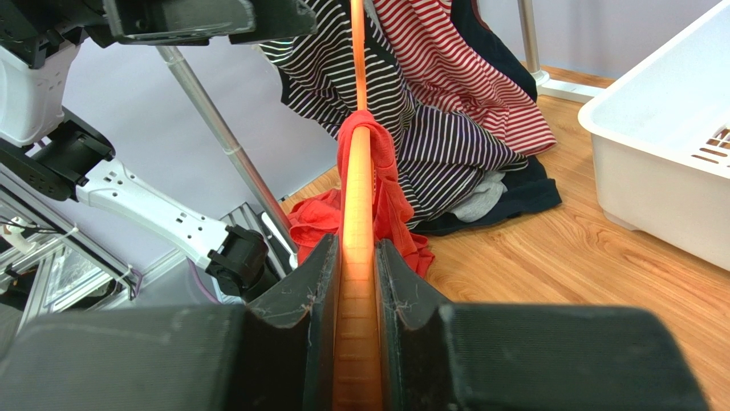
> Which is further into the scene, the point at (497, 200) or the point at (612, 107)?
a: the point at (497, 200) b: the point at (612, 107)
a
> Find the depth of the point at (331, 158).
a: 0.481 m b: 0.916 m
b
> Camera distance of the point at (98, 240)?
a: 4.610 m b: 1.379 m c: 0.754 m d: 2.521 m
c
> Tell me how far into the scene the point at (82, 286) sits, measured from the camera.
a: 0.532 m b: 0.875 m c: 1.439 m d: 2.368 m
b
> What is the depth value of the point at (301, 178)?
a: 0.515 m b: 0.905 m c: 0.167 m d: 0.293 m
b
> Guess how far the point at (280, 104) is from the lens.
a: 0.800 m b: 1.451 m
a
